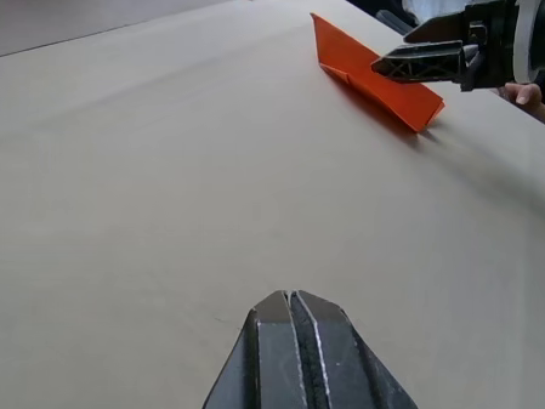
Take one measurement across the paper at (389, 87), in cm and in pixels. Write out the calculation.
True size: about 13.3 cm
Opposite edges: (315, 38), (433, 117)
Size in pixels = sqrt((433 - 315)^2 + (117 - 38)^2) = 142 px
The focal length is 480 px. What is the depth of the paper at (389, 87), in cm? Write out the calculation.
Depth = focal length * true size / size in pixels = 480 * 13.3 / 142 = 45.0 cm
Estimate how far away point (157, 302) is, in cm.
19.9
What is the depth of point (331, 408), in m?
0.06
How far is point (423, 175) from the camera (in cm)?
37.4
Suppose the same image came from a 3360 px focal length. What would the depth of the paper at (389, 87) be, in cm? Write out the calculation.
Depth = focal length * true size / size in pixels = 3360 * 13.3 / 142 = 314.7 cm
